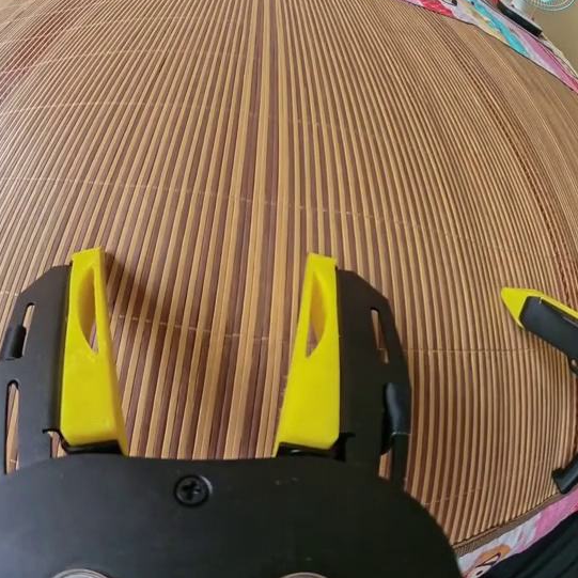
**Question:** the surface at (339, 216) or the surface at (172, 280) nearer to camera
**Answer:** The surface at (172, 280)

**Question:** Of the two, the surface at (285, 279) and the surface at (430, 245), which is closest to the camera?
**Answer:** The surface at (285, 279)

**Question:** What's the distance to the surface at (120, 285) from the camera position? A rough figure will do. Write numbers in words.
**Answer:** Six inches

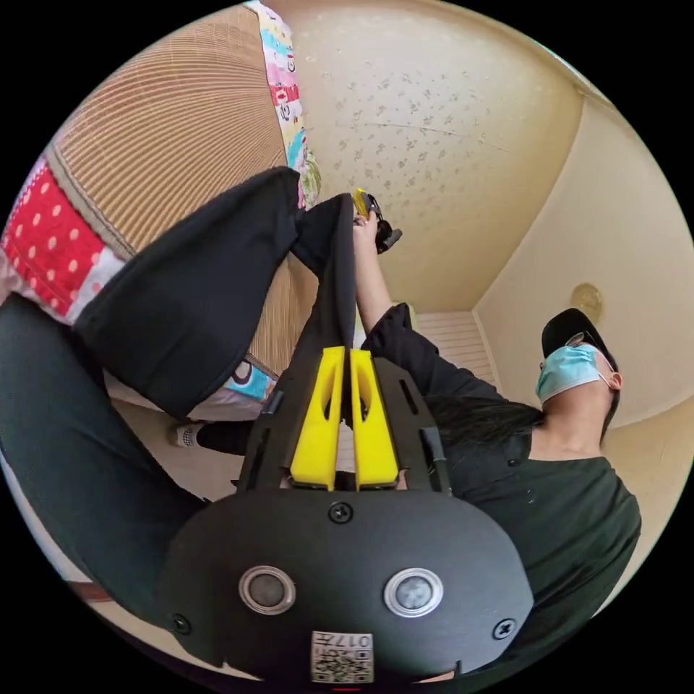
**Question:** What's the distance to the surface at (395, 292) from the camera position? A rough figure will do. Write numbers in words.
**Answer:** Ninety-four inches

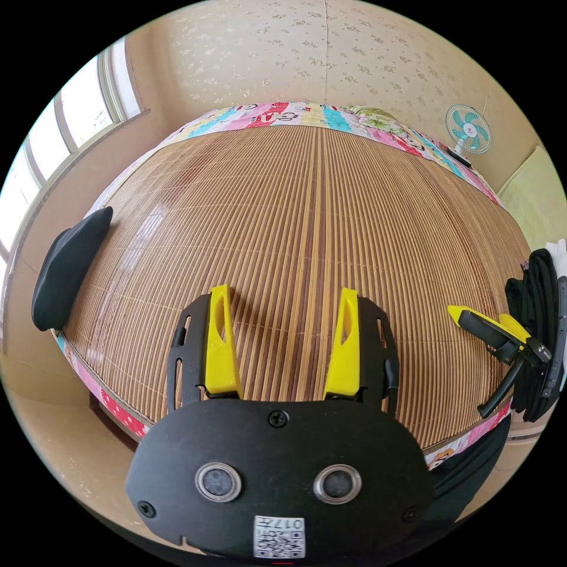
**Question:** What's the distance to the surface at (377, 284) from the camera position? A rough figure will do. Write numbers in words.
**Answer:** Seven inches

